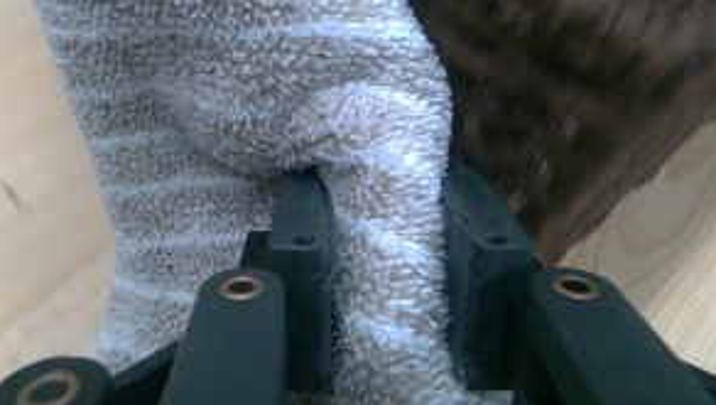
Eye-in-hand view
**Question:** I'd like the distance from the camera to pixel <371, 352>.
A: 85 mm
B: 819 mm
C: 181 mm
D: 385 mm
**Answer:** A

**Question:** I'd like the distance from the camera to pixel <128, 79>.
A: 233 mm
B: 117 mm
**Answer:** B

**Question:** I'd like the distance from the camera to the grey-and-white terry cloth at <253, 87>.
A: 61 mm
B: 100 mm
**Answer:** B

**Question:** I'd like the distance from the camera to pixel <445, 153>.
A: 98 mm
B: 315 mm
C: 176 mm
D: 55 mm
**Answer:** A

**Question:** I'd like the distance from the camera to pixel <131, 20>.
A: 231 mm
B: 105 mm
**Answer:** B

**Question:** I'd like the distance from the camera to pixel <447, 332>.
A: 125 mm
B: 89 mm
**Answer:** B

**Question:** What's the distance to pixel <425, 50> from the camera position?
A: 22 mm
B: 95 mm
C: 45 mm
D: 10 mm
**Answer:** B

